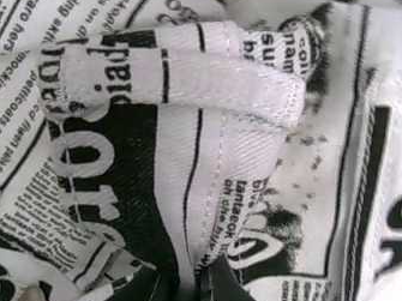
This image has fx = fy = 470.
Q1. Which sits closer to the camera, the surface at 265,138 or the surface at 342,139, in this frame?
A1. The surface at 265,138

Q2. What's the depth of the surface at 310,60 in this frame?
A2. About 0.155 m

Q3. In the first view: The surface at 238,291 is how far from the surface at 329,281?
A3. About 0.098 m

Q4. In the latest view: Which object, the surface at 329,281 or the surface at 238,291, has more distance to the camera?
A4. The surface at 329,281

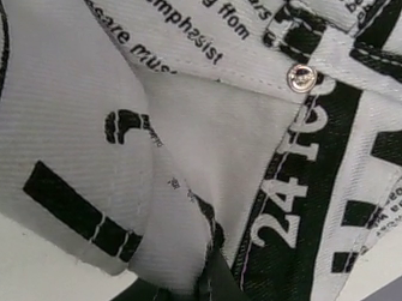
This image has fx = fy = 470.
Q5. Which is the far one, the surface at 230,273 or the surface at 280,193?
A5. The surface at 280,193

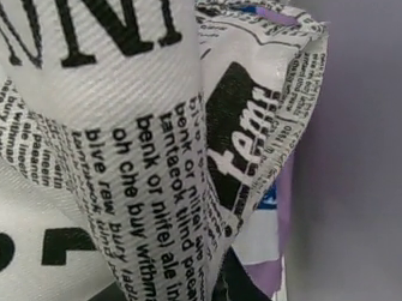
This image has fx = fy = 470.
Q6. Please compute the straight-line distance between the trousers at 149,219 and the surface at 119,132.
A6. About 0.015 m

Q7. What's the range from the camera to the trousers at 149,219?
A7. About 0.070 m

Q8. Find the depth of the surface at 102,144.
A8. About 0.062 m

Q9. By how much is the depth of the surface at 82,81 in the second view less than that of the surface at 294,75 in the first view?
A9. 0.034 m

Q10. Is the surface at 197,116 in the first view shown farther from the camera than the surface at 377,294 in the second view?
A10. No

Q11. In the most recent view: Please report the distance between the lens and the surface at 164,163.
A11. About 0.066 m

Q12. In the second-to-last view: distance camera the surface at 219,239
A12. About 0.148 m

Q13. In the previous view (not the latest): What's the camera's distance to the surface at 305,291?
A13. About 0.156 m

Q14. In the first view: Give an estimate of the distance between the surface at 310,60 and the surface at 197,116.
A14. About 0.044 m

